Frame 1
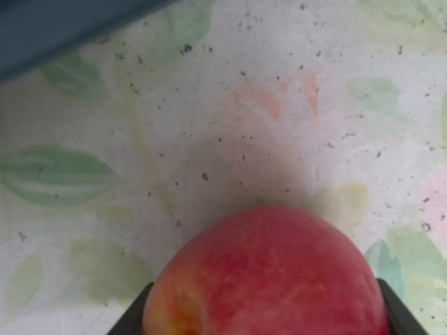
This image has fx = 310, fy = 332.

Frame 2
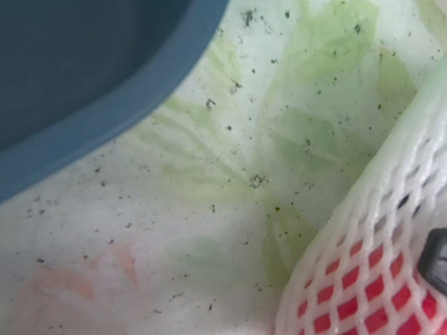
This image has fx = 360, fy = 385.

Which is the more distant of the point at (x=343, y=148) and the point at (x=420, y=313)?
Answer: the point at (x=343, y=148)
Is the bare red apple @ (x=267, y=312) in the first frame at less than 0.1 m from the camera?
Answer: yes
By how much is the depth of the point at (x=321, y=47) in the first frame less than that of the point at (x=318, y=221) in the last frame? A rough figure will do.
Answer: 0.05 m
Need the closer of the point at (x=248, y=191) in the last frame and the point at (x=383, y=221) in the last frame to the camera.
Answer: the point at (x=383, y=221) in the last frame
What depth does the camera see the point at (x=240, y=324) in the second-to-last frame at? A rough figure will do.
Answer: 0.07 m
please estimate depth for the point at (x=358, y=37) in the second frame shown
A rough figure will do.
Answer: 0.15 m
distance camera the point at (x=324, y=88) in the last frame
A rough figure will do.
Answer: 0.15 m
